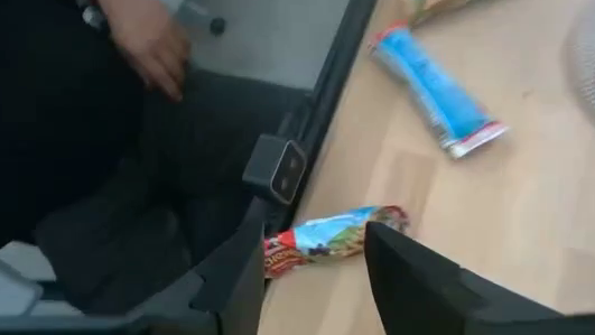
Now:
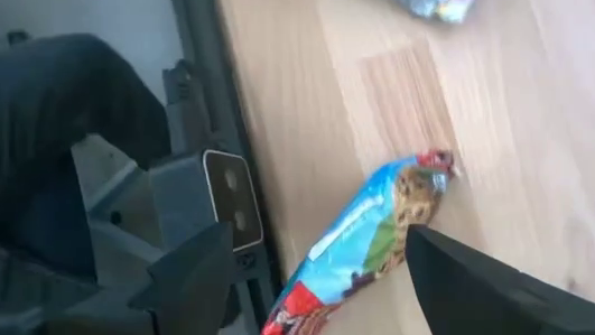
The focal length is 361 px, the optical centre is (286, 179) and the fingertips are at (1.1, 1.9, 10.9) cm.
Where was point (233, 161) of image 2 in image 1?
[299, 157]
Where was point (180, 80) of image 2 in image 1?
[302, 104]
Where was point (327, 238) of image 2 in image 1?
[321, 219]
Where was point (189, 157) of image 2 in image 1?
[282, 138]
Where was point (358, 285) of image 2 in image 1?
[319, 251]
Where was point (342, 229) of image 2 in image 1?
[331, 219]
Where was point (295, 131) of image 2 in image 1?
[342, 164]
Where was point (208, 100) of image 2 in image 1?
[308, 123]
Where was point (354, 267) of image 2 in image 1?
[323, 241]
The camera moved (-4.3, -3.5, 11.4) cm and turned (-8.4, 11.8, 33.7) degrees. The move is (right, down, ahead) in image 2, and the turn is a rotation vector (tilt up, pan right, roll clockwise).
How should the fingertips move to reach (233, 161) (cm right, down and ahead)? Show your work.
Same point in image 1: (299, 157)
Lens distortion: small
With the camera's turn undone = (299, 157) rotated by (8.4, -11.8, -33.7) degrees = (197, 123)
Parallax in y = 123 - 161 = -38 px
Pixels from centre = 123 - 179 = -56 px
Depth = (focal length * move down - pixels from centre * move ahead) / parallax = (361 * (-3.5) - (-56) * 11.4) / (-38) = (-1263.5 - (-638.4)) / (-38) = -625.1 / (-38) = 16.4 cm
Right of the camera = (x - centre x) * depth / focal length = (233 - 286) * 16.4 / 361 = -2.4 cm
Down from the camera = (y - centre y) * depth / focal length = (161 - 179) * 16.4 / 361 = -0.8 cm
From the fingertips = (right, down, depth) - fingertips = (-2.4, -0.8, 16.4) - (1.1, 1.9, 10.9) = (-3.5, -2.7, 5.5) cm
Between the fingers? no
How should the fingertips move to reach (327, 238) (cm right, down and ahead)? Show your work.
Same point in image 1: (321, 219)
Lens distortion: small
With the camera's turn undone = (321, 219) rotated by (8.4, -11.8, -33.7) degrees = (252, 164)
Parallax in x = 252 - 327 = -75 px
Pixels from centre = 252 - 286 = -34 px
Depth = (focal length * move right - pixels from centre * move ahead) / parallax = (361 * (-4.3) - (-34) * 11.4) / (-75) = (-1552.3 - (-387.6)) / (-75) = -1164.7 / (-75) = 15.5 cm
Right of the camera = (x - centre x) * depth / focal length = (327 - 286) * 15.5 / 361 = 1.8 cm
Down from the camera = (y - centre y) * depth / focal length = (238 - 179) * 15.5 / 361 = 2.5 cm
From the fingertips = (right, down, depth) - fingertips = (1.8, 2.5, 15.5) - (1.1, 1.9, 10.9) = (0.7, 0.6, 4.6) cm
Between the fingers? no
